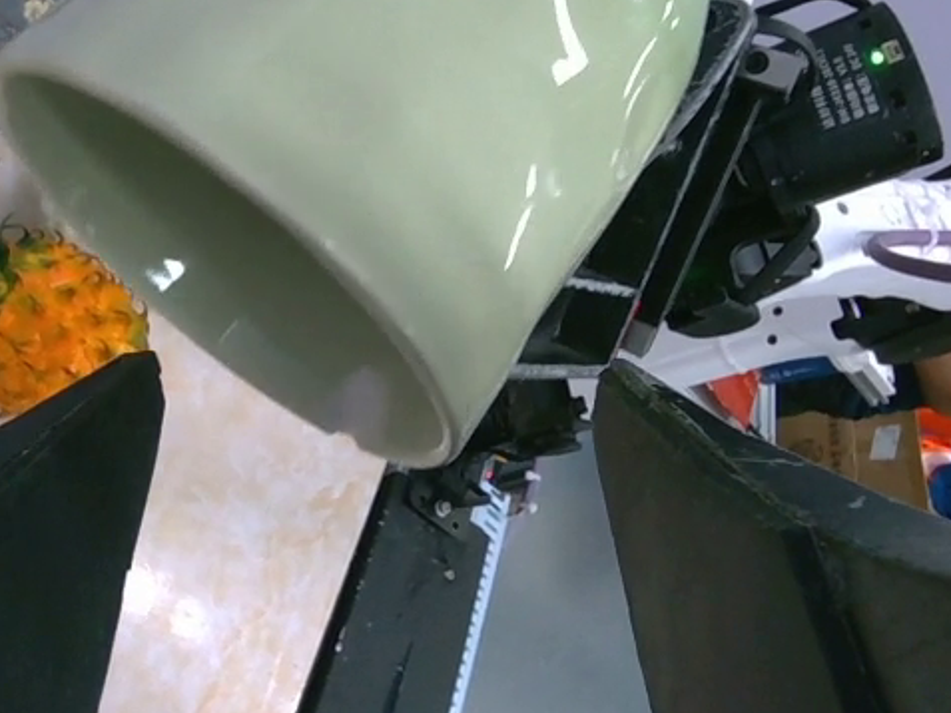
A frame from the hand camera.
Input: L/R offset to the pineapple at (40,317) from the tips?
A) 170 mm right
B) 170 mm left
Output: B) 170 mm left
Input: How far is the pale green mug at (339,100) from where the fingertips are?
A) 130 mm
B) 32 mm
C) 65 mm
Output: C) 65 mm
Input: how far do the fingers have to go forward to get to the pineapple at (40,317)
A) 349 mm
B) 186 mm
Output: B) 186 mm
